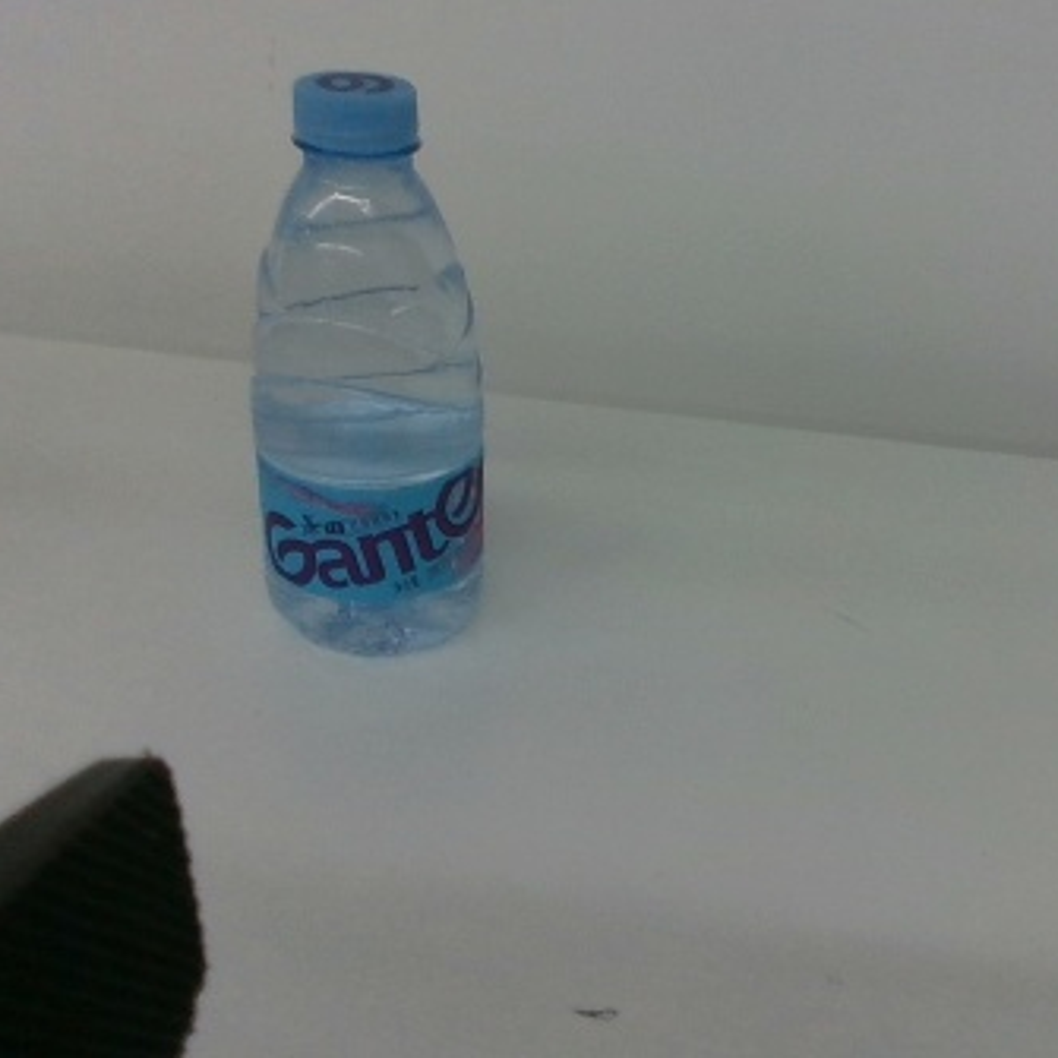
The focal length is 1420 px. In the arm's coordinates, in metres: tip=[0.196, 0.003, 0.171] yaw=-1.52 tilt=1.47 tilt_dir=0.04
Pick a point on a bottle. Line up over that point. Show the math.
Bottle: pixel (364, 301)
Spot straight below the gripper: below the image
Error right in the image ≈ -0.090 m
Error up in the image ≈ 0.271 m
Image right, in the arm's axes = (cos(yaw), sin(yaw)) = (cos(-1.52), sin(-1.52)) = (0.051, -0.999)
Image up, in the arm's axes = (-sin(yaw), cos(yaw)) = (0.999, 0.051)
Move = error right × image right + error up × image up = -0.090 × (0.051, -0.999) + 0.271 × (0.999, 0.051) = (0.266, 0.104) m
Goal = tip + move = (0.196, 0.003) + (0.266, 0.104) = (0.462, 0.107) m
Length of the move = √(0.266² + 0.104²) = 0.286 m
Lined up to begin with (within 0.02 m)? 0.286 ≥ 0.02, so no
